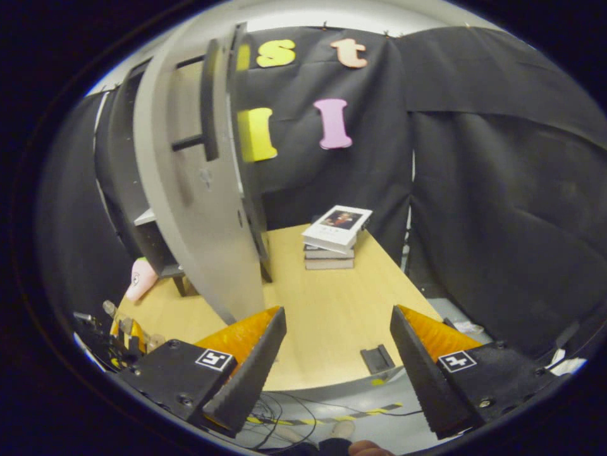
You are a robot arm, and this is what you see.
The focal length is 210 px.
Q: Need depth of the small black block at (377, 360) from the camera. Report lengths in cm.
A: 32.0 centimeters
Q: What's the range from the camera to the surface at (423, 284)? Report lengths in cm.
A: 115.3 centimeters
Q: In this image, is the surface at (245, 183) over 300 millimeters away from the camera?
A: yes
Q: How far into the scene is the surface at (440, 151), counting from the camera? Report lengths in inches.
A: 27.1 inches
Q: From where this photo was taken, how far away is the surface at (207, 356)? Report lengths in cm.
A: 6.9 centimeters
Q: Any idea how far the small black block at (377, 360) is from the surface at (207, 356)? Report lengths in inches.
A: 15.9 inches
